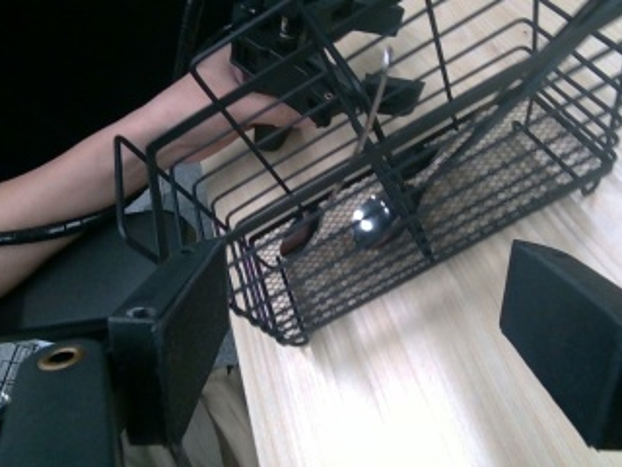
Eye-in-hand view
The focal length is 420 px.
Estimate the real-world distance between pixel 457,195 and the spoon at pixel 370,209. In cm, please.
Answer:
6.4 cm
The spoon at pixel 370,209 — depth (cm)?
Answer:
25.3 cm
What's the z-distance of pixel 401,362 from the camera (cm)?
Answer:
23.9 cm
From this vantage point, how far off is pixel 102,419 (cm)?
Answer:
5.4 cm
